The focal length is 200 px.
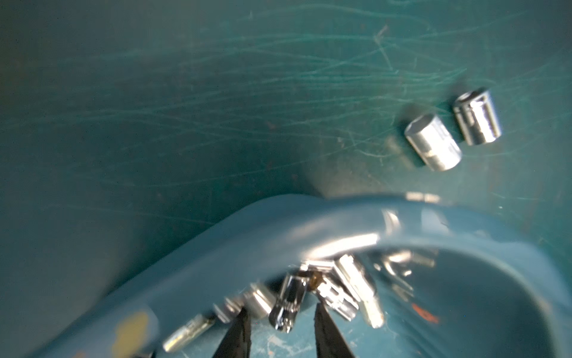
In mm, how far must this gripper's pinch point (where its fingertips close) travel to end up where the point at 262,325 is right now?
15

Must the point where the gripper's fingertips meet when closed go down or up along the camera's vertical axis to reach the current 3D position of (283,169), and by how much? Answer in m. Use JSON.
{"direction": "up", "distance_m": 0.057}

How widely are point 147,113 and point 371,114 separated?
0.087 metres

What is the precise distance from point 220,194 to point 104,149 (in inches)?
1.67

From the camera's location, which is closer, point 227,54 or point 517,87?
point 227,54

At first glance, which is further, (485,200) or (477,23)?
(485,200)

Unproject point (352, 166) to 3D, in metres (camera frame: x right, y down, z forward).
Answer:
(0.031, -0.008, 0.089)

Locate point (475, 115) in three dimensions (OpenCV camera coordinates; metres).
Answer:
(0.085, -0.029, 0.088)

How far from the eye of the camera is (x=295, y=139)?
82 millimetres

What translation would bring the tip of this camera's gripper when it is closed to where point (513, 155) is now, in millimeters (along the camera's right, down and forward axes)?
(118, -65, 7)

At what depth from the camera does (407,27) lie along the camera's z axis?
80 millimetres

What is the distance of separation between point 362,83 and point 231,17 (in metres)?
0.054

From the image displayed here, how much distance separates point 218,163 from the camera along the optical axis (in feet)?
0.258

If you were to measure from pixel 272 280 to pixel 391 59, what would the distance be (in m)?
0.100

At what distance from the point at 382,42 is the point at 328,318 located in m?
0.105

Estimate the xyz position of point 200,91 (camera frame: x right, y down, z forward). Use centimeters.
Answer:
(-3.0, -3.2, 7.2)

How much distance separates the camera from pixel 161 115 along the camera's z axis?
7.2 cm

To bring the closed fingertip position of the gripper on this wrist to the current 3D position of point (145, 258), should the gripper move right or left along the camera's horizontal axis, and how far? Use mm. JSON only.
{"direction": "left", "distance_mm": 56}

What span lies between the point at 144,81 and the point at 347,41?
0.075 metres

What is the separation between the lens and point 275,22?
0.072 meters

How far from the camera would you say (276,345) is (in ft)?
0.328

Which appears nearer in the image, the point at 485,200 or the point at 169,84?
the point at 169,84

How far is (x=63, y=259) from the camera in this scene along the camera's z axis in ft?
0.249

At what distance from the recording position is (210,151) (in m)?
0.077

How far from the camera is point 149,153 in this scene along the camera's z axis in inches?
2.90
